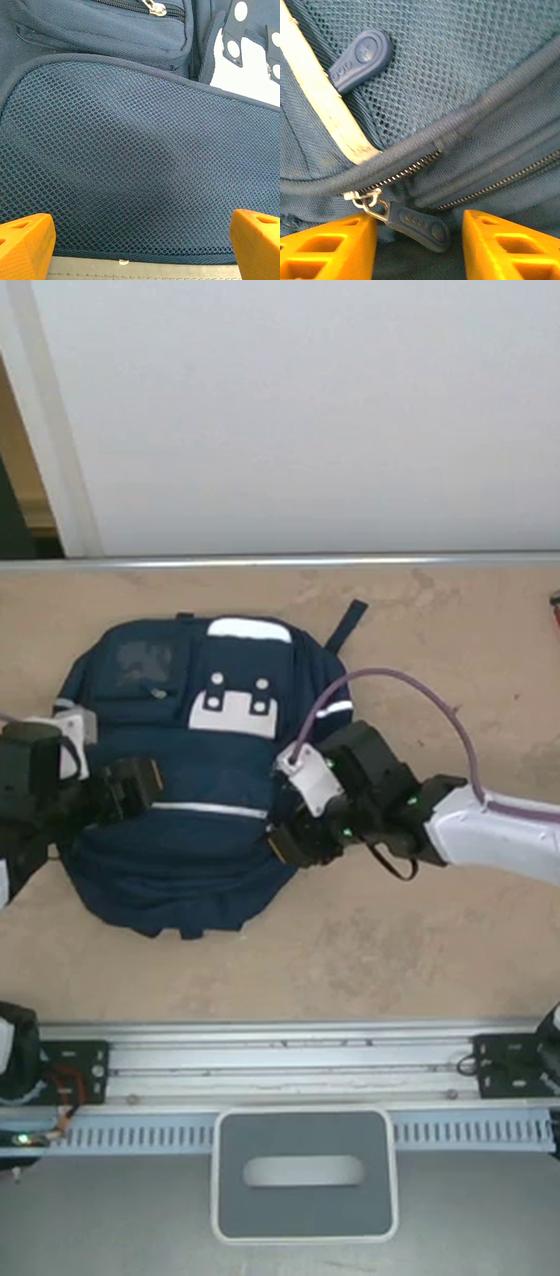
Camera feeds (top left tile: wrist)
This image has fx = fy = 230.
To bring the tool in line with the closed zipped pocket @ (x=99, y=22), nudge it left.
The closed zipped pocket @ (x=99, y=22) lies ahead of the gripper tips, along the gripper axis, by 91 mm.
